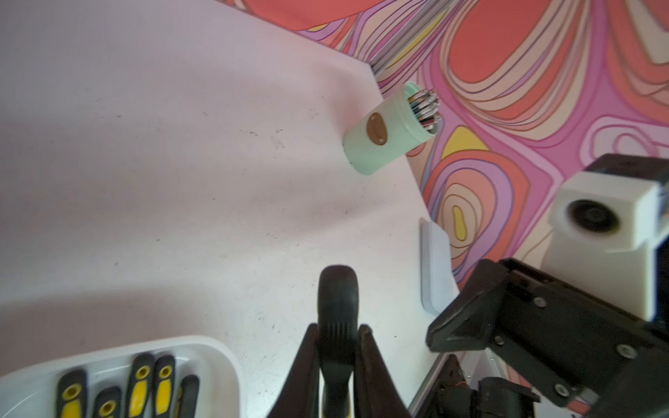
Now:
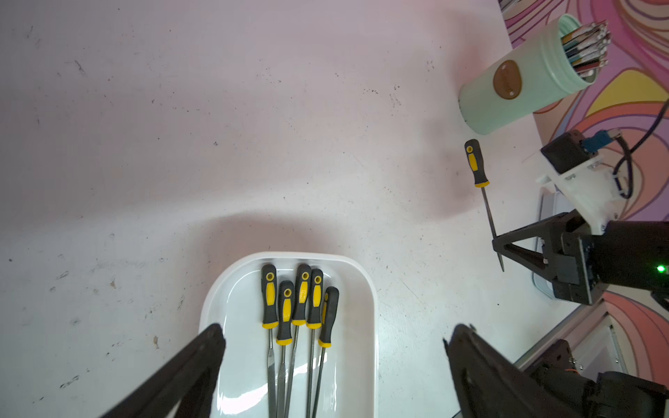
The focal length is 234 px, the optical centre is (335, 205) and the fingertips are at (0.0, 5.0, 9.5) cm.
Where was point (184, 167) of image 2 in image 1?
out of view
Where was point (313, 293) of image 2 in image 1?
[158, 393]
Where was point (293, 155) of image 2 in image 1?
[137, 206]
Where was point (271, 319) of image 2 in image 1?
out of view
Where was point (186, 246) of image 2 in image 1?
out of view
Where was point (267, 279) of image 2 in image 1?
[65, 397]
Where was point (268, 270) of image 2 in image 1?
[69, 382]
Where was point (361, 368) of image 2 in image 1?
out of view
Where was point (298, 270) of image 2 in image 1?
[133, 365]
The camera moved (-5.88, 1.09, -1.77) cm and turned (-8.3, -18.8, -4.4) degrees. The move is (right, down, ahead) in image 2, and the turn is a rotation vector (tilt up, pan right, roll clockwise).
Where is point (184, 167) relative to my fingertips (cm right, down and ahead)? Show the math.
In image 1: out of view, so can't triangulate
Depth by eye ≈ 25.2 cm
Right of the camera ≈ -16.3 cm
Down from the camera ≈ -3.8 cm
Offset = (right, down, depth) - fingertips = (-16.3, -3.8, 25.2) - (0.0, 5.0, 9.5) = (-16.3, -8.8, 15.7) cm
Between the fingers? no
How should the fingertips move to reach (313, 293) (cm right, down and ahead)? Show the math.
In image 1: (158, 393)
Lens distortion: small
Without the rotation = (158, 393) rotated by (8.3, 18.8, 4.4) degrees = (258, 311)
Parallax in x = 258 - 313 = -55 px
Pixels from centre = 258 - 335 = -77 px
Depth = (focal length · move right - pixels from centre · move ahead) / parallax = (234 · (-5.88) - (-77) · (-1.77)) / (-55) = (-1375.92 - 136.29) / (-55) = -1512.21 / (-55) = 27.5 cm
Right of the camera ≈ -2.6 cm
Down from the camera ≈ 9.7 cm
Offset = (right, down, depth) - fingertips = (-2.6, 9.7, 27.5) - (0.0, 5.0, 9.5) = (-2.6, 4.7, 18.0) cm
Between the fingers? no
